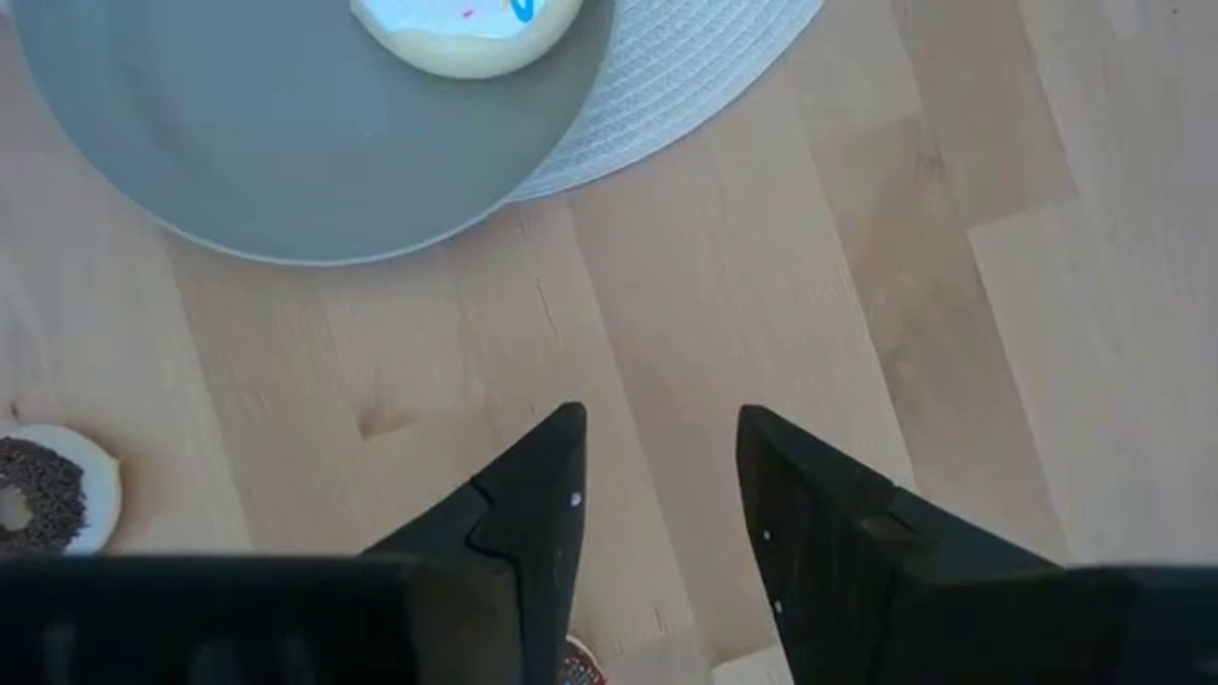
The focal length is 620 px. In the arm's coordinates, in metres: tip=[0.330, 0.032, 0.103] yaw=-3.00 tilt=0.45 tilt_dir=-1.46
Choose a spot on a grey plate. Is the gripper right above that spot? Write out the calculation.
Grey plate: pixel (250, 174)
Where the gripper would land: (632, 423)
Gap right in the picture ≈ -0.129 m
Gap up in the picture ≈ 0.084 m
Picture right, in the arm's axes = (cos(yaw), sin(yaw)) = (cos(-3.00), sin(-3.00)) = (-0.990, -0.141)
Picture up, in the arm's axes = (-sin(yaw), cos(yaw)) = (0.141, -0.990)
Move = gap right * picture right + gap up * picture up = -0.129 * (-0.990, -0.141) + 0.084 * (0.141, -0.990) = (0.140, -0.065) m
Goal = tip + move = (0.330, 0.032) + (0.140, -0.065) = (0.470, -0.033) m
Distance to move = sqrt(0.140^2 + (-0.065)^2) = 0.154 m
Lined up (within 0.02 m)? 0.154 >= 0.02, so no
